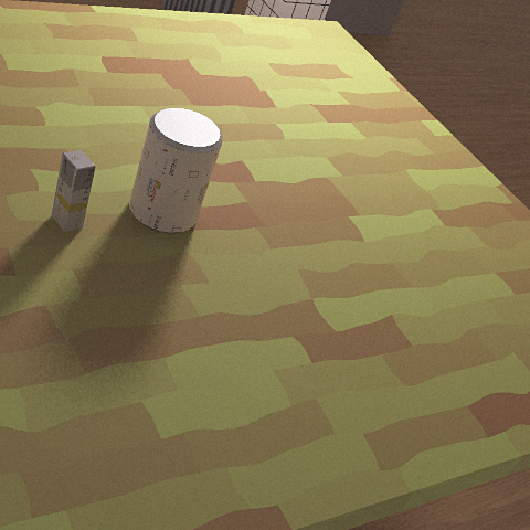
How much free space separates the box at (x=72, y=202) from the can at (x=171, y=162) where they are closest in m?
0.058
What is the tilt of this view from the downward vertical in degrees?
52
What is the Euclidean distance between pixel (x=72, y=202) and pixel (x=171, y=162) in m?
0.102
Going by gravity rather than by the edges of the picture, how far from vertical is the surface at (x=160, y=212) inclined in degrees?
0
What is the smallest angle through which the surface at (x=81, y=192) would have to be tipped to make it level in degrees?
90
